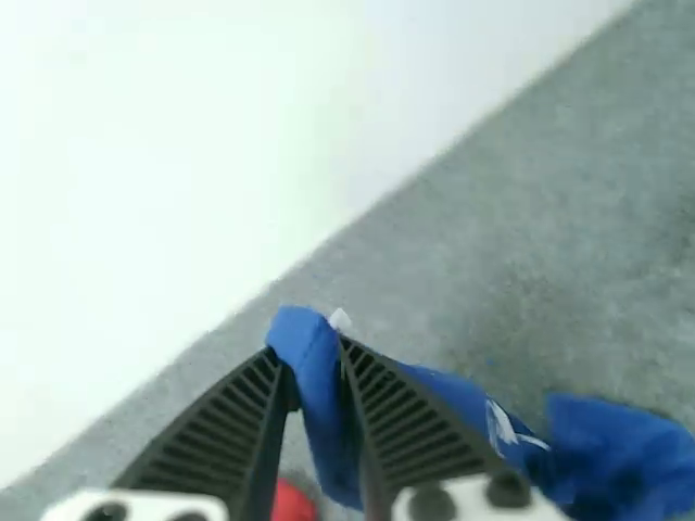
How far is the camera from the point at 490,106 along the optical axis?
589 mm

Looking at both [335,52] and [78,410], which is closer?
[335,52]

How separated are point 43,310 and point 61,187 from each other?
13.4 cm

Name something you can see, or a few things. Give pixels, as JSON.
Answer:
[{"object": "blue shirt", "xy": [510, 445]}]

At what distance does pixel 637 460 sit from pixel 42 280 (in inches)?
20.04

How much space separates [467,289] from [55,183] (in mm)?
381

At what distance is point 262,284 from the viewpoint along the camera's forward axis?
1.906 ft

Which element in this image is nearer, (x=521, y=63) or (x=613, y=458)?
(x=613, y=458)

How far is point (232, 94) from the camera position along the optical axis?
45.1 cm

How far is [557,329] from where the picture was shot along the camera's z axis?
0.409 meters

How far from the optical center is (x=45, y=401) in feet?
1.760

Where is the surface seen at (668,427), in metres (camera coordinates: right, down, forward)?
(0.209, 0.107, 0.317)

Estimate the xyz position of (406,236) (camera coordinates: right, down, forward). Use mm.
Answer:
(67, -28, 536)

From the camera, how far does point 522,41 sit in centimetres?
56.2

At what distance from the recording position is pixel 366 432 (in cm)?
9.5

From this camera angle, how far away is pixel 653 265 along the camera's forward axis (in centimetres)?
40.8

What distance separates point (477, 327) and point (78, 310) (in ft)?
1.290

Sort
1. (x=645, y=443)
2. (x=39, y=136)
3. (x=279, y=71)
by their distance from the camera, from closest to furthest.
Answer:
(x=645, y=443) → (x=39, y=136) → (x=279, y=71)
